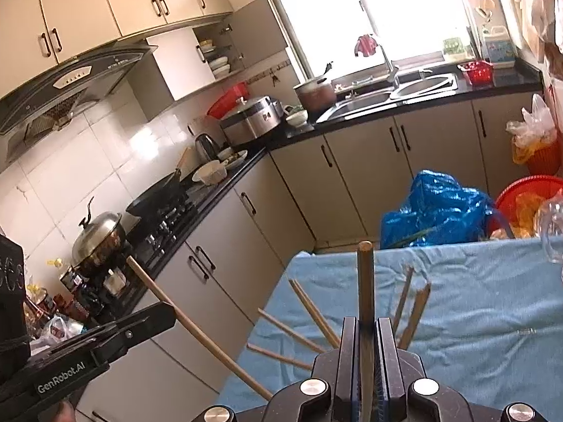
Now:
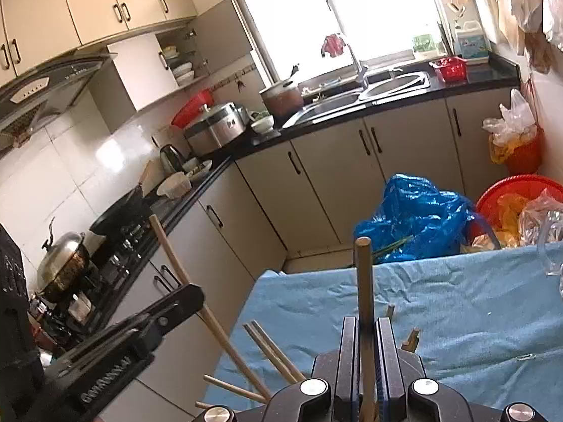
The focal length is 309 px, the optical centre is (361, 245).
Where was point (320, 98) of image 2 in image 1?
[353, 95]
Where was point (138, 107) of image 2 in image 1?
[176, 98]
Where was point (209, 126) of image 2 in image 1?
[246, 118]
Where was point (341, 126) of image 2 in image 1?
[372, 123]
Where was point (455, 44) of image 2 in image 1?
[483, 48]
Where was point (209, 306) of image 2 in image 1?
[239, 287]
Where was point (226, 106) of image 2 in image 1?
[262, 99]
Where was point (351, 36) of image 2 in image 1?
[383, 37]
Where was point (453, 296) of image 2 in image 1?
[466, 277]
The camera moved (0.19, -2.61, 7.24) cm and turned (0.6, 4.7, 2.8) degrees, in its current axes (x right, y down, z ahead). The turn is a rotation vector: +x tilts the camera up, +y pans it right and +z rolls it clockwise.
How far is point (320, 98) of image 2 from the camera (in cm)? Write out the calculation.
In image 1: (353, 95)
Lens distortion: too large to triangulate
Estimated depth: about 171.5 cm
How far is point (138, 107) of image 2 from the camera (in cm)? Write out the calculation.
In image 1: (176, 98)
Lens distortion: too large to triangulate
Estimated depth: about 112.7 cm
